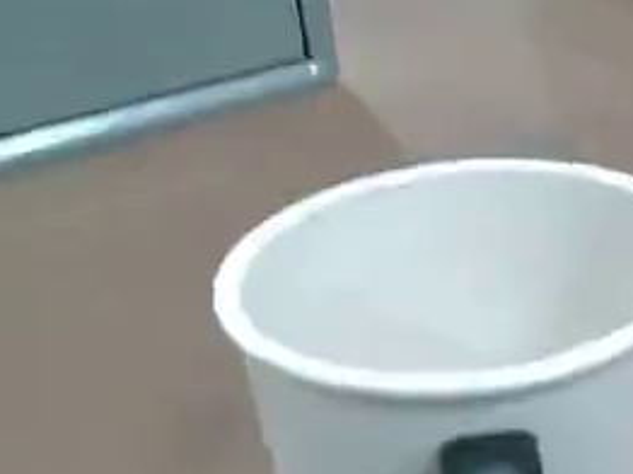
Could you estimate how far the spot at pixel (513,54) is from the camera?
roughly 25.4 inches
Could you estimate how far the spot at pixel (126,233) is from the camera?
roughly 17.7 inches
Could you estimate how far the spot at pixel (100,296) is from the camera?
roughly 15.4 inches
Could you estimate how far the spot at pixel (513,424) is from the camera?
roughly 5.5 inches
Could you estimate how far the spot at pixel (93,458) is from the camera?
roughly 11.4 inches
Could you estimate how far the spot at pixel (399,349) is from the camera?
roughly 9.1 inches
